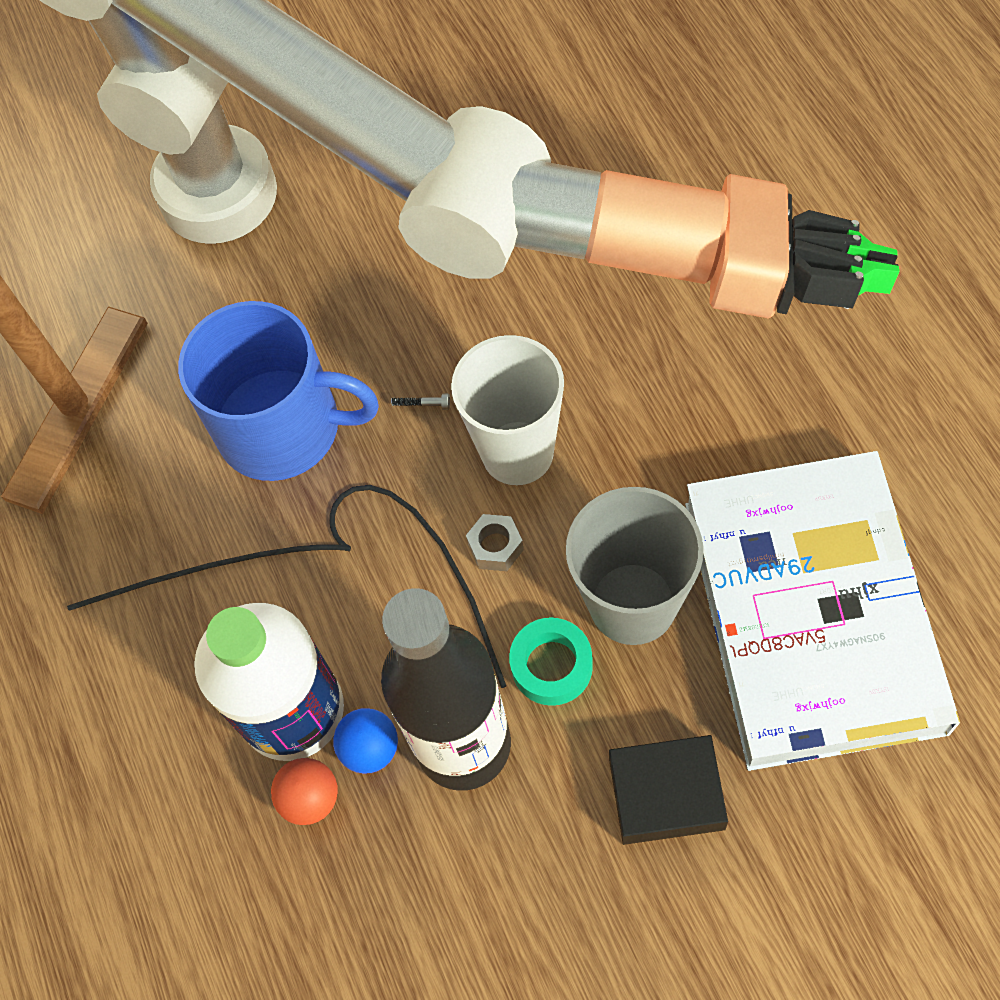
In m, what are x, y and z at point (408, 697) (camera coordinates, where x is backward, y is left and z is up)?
(-0.719, 0.047, -0.101)

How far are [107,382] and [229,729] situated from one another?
27.1 cm

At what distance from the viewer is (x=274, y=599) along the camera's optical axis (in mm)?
922

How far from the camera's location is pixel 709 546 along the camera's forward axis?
0.881m

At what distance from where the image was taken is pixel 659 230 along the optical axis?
2.628 ft

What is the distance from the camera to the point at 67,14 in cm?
85.2

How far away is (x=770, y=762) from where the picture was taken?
2.788 feet

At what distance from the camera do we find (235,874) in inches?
33.44

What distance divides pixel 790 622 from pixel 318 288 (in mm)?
418

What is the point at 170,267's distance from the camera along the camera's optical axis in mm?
1037

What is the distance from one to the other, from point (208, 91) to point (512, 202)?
0.258 meters

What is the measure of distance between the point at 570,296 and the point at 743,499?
209 mm

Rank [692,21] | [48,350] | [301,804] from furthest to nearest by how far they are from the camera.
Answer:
[692,21], [48,350], [301,804]

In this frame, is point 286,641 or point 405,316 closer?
point 286,641

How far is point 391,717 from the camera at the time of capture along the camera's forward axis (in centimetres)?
88.3

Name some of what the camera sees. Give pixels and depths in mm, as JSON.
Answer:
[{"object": "bottle", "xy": [269, 680], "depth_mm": 775}]

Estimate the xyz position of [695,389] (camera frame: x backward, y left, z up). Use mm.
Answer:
(-962, -134, 76)

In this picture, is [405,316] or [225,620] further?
[405,316]
